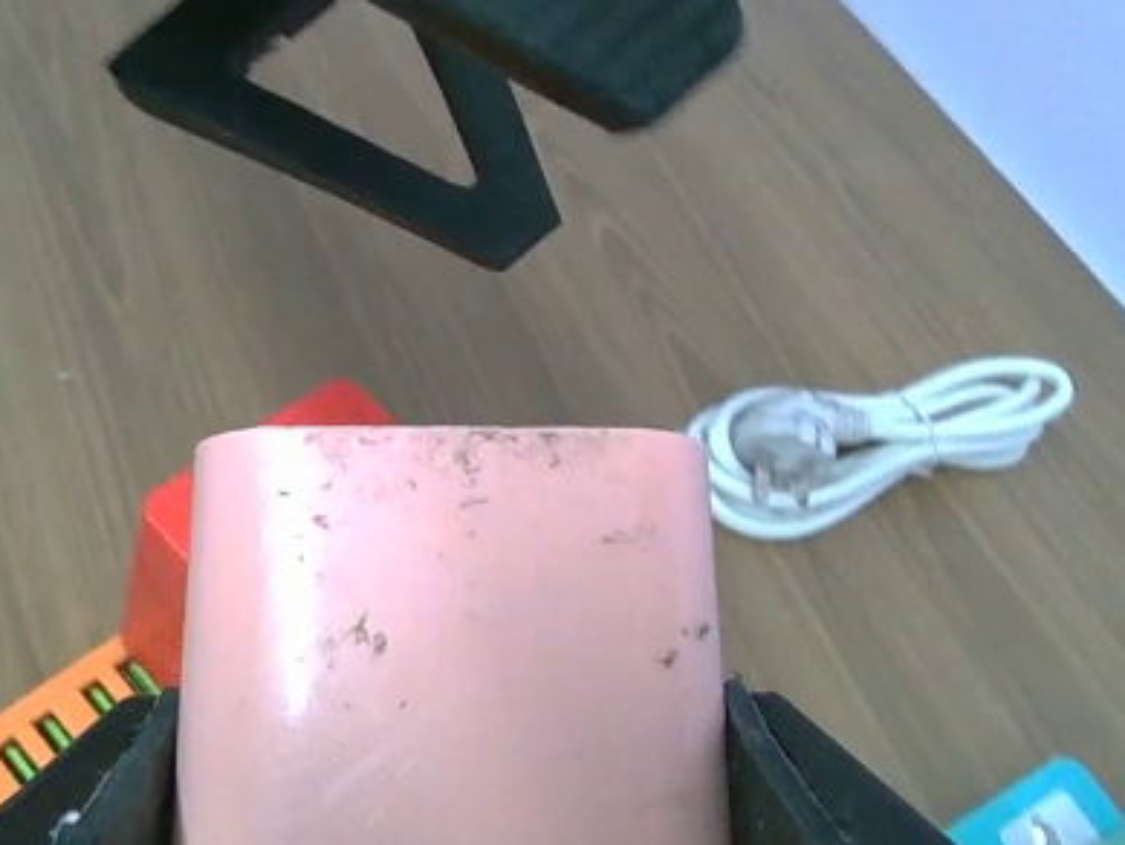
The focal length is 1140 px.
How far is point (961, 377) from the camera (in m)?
0.451
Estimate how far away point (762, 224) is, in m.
0.521
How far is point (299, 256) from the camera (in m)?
0.411
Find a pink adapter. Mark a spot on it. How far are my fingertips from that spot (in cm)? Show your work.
Where the fingertips would meet: pixel (452, 761), depth ≈ 9.6 cm
Pink adapter: pixel (452, 693), depth ≈ 8.2 cm
Forward = object depth − fingertip depth = 8.2 − 9.6 = -1.4 cm
Right of the fingertips ≈ 0.0 cm
Down from the fingertips ≈ -1.0 cm
Total distance = √(forward² + right² + down²) = √((-1.4)² + 0.0² + (-1.0)²) = 1.7 cm
